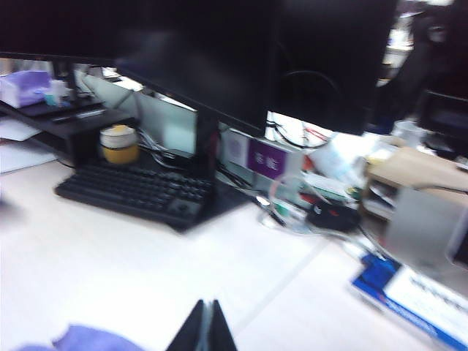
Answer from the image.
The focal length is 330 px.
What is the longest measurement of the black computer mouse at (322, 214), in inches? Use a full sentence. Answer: At full length, the black computer mouse at (322, 214) measures close to 4 inches.
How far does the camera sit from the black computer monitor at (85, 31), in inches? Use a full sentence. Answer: The distance from the camera to the black computer monitor at (85, 31) comes out to 35 inches.
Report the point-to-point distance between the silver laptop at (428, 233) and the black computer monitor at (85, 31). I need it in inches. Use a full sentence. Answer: The silver laptop at (428, 233) and the black computer monitor at (85, 31) sit about 37 inches from each other.
